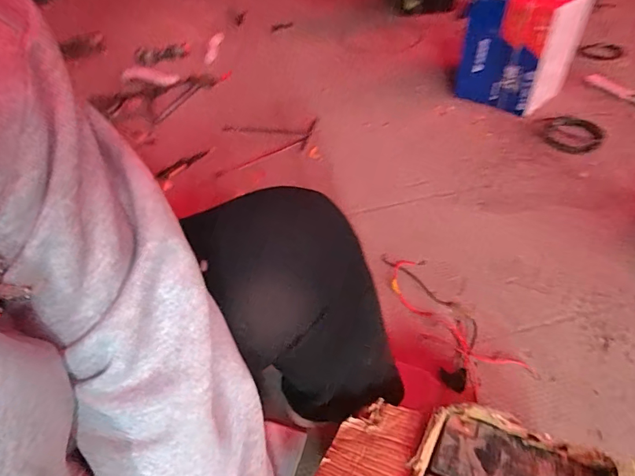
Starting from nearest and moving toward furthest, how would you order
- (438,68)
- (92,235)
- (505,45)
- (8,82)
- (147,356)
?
(8,82), (92,235), (147,356), (505,45), (438,68)

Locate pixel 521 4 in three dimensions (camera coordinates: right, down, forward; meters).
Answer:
(0.556, -0.636, 1.131)

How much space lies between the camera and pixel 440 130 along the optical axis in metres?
1.248

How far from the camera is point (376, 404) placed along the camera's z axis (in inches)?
20.36

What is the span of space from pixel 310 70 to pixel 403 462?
4.945 feet

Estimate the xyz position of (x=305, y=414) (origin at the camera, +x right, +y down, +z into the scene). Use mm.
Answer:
(-19, 269, 633)

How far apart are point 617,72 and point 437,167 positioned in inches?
31.61

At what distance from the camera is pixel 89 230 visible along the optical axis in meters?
0.214

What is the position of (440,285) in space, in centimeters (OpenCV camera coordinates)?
(24.8, 9.6, 83.8)

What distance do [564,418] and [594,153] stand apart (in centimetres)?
75.8

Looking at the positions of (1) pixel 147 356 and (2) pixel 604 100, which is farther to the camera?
(2) pixel 604 100

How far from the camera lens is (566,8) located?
1073 mm

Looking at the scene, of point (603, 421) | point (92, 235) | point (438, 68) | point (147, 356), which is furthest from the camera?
point (438, 68)

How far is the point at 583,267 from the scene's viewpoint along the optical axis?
2.789ft

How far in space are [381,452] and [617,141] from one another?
3.785ft

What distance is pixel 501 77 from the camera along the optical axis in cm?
120.6

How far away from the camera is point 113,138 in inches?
9.73

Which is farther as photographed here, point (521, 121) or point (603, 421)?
point (521, 121)

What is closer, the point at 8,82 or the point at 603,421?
the point at 8,82

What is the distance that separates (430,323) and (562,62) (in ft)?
3.099

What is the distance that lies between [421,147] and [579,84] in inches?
22.14

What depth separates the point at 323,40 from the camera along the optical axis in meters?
1.712

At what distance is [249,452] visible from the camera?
29.8 centimetres
